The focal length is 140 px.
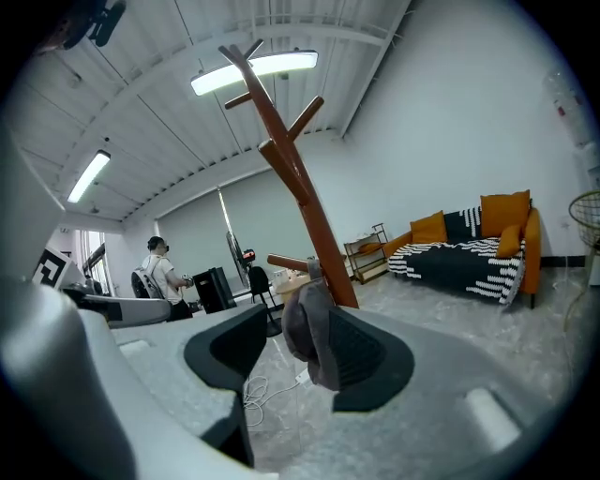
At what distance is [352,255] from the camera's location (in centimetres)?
214.3

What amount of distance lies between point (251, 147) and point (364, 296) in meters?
3.047

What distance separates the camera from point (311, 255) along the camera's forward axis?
2.539 meters

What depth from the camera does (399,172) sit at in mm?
1708

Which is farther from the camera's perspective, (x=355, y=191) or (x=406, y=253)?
(x=355, y=191)

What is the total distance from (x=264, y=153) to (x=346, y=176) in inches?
106.16

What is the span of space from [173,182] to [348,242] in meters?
3.489

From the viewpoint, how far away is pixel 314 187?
2406 mm

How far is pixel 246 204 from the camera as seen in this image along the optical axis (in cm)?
255.9

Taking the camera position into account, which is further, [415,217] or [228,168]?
[228,168]

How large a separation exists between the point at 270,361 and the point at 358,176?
3.043m

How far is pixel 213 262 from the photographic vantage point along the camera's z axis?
98.00 inches

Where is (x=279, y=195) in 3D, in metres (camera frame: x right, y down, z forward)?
(-0.346, -0.807, 2.598)

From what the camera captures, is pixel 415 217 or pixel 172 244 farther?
pixel 172 244

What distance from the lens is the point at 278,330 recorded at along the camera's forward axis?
1573mm

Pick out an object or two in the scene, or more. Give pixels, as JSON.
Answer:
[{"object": "cap", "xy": [309, 333]}]

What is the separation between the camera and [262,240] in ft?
8.331

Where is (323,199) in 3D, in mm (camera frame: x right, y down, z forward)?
(448, -678, 2394)
